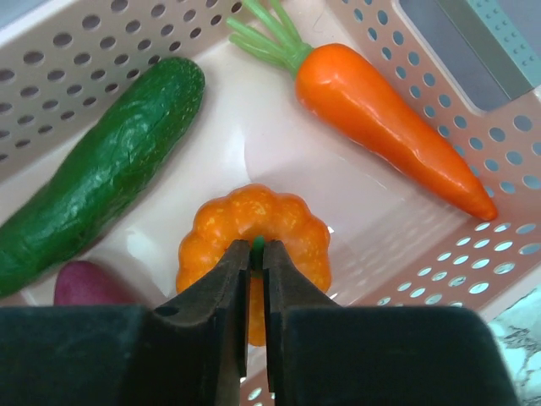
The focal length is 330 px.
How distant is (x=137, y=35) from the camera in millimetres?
171

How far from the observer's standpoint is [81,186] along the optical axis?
167 millimetres

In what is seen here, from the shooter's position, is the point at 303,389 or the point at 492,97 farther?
the point at 492,97

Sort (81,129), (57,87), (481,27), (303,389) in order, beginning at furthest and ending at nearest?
(81,129)
(57,87)
(481,27)
(303,389)

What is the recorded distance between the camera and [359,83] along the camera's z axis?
184mm

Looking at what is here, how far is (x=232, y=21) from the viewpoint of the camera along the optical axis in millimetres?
189

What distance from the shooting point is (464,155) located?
192 mm

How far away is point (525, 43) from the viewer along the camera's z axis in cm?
13.8

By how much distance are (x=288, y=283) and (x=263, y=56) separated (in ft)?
0.522

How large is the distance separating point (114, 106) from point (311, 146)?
0.118 metres

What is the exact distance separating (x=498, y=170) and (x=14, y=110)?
9.97 inches

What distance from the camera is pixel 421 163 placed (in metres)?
0.191

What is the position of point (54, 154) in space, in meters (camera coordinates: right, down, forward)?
(-0.138, -0.032, 0.207)

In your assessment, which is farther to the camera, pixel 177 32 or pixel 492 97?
pixel 177 32

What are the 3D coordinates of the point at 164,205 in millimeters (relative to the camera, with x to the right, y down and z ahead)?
(-68, 1, 208)

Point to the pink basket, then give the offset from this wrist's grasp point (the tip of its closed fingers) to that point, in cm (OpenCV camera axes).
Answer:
(444, 255), offset (10.8, 1.0, 4.6)

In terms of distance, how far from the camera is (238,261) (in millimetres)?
114

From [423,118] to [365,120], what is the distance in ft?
0.143
